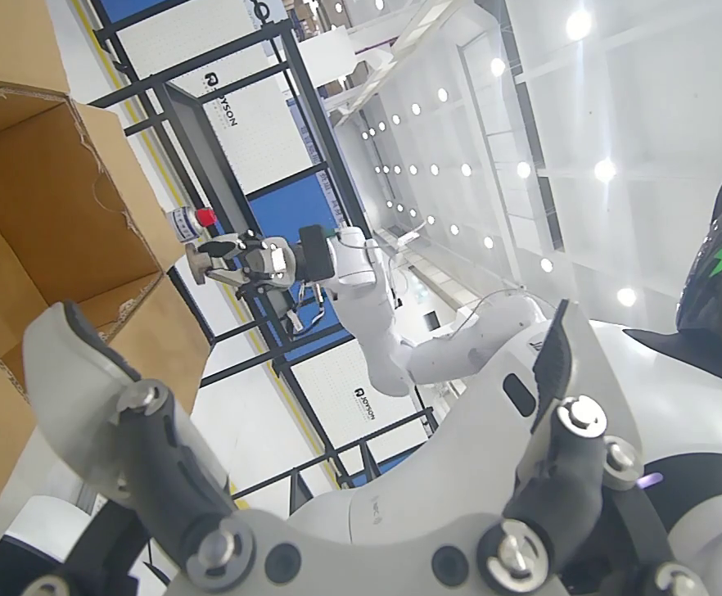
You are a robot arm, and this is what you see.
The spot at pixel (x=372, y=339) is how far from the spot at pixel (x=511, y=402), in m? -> The distance is about 0.328 m.
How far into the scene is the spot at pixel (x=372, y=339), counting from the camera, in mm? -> It's about 727 mm away.
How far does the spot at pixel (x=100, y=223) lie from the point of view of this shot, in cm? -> About 47.8 cm.
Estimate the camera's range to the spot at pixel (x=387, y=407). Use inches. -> Maybe 148.1 in.
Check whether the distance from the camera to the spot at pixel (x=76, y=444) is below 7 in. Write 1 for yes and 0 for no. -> 1
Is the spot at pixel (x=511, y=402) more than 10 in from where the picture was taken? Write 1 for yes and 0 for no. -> 1
